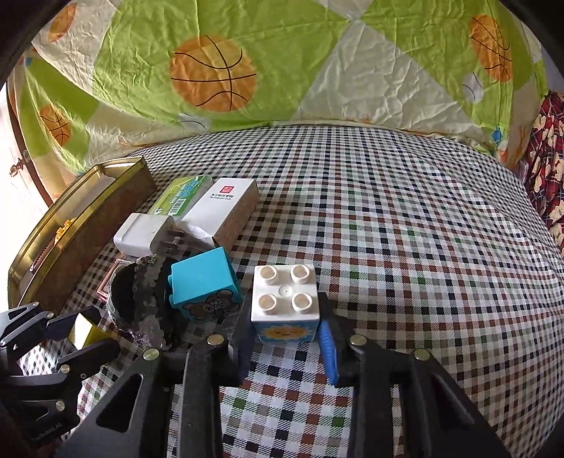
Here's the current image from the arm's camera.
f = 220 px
Going by depth from the camera, is pixel <290, 282> the nearer one relative to pixel <432, 215>? Write 1 for yes and 0 for no. Answer: 1
In this picture, how far from the camera is pixel <124, 286>? Reply in plain English. Answer: Around 10.5 cm.
From where this photo was taken, how far away is pixel <433, 98>? Reply in plain English. Answer: 25.4 cm.
Which has the larger distance to the camera, pixel <445, 206> or pixel <402, 343>? Reply in plain English. Answer: Pixel <445, 206> is deeper.
Please report the distance between the lens and pixel <429, 297>. Reply in plain English. Answer: I'd say 12.8 cm.
